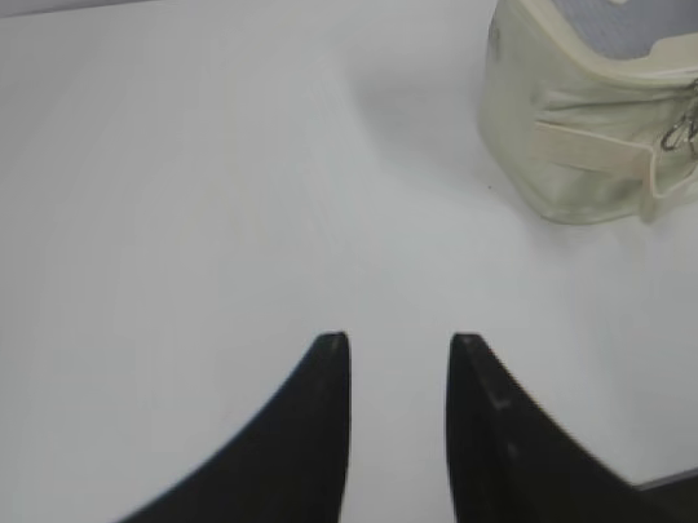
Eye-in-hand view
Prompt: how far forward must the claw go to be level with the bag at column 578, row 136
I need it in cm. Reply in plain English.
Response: Only counting the approach direction, the bag at column 578, row 136 is forward of the fingertip plane by 29 centimeters.

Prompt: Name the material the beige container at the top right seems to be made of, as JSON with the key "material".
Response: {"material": "fabric"}

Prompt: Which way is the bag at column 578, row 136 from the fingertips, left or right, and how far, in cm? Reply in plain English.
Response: Seen from the wrist camera, the bag at column 578, row 136 is offset from the fingertips by 12 centimeters to the right.

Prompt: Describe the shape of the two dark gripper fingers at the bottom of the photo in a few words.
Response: tapered, wedge-like

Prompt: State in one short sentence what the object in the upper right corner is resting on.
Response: The beige bag-like container is on the white tabletop.

